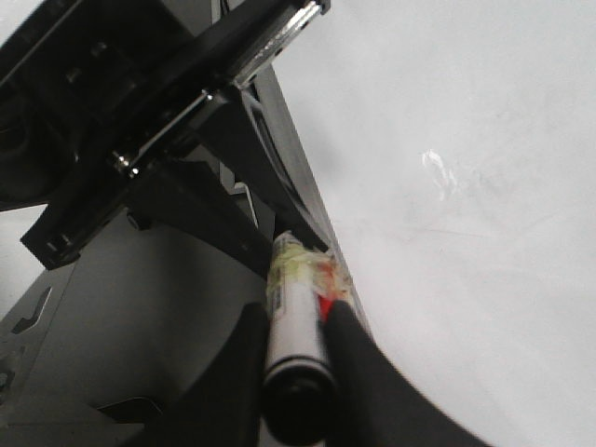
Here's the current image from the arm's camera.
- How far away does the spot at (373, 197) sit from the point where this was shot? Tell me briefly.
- Depth: 276 mm.
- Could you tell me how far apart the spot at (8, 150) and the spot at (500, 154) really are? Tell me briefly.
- Roughly 240 mm.
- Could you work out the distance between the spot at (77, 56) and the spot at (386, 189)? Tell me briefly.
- About 177 mm, straight-line.
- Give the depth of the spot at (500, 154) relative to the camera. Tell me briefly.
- Close to 237 mm.
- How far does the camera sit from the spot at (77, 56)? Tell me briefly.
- Depth: 152 mm.
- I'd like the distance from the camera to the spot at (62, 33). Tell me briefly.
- 145 mm from the camera.
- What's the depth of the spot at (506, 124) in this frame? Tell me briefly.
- I'd say 239 mm.
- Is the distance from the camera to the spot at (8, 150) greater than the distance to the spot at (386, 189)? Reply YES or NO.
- NO
